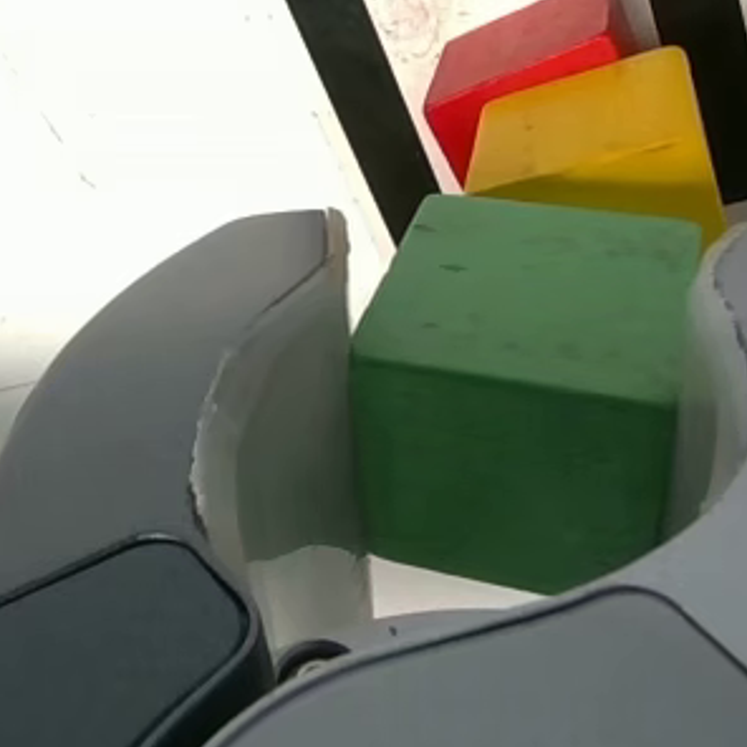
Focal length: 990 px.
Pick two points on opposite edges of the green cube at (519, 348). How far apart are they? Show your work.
True size: about 5.1 cm
Edge pixels: (490, 580), (537, 205)
Size in pixels = sqrt((537 - 490)^2 + (580 - 205)^2) = 378 px
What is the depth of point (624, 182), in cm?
16.1
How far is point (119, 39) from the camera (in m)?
0.25
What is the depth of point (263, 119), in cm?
25.6
